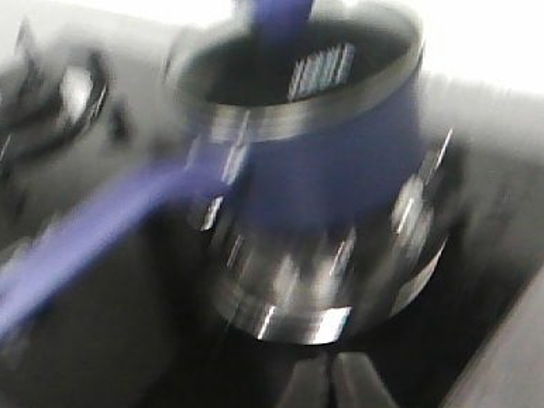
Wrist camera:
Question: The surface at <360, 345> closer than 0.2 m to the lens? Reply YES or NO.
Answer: NO

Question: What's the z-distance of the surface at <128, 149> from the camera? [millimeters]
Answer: 707 mm, roughly.

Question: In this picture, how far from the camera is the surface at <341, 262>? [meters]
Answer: Approximately 0.462 m.

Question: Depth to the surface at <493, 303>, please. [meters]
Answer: Depth: 0.448 m.

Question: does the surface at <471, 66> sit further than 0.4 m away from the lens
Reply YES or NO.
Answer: YES

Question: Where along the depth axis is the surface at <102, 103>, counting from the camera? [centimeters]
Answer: Depth: 77.8 cm.

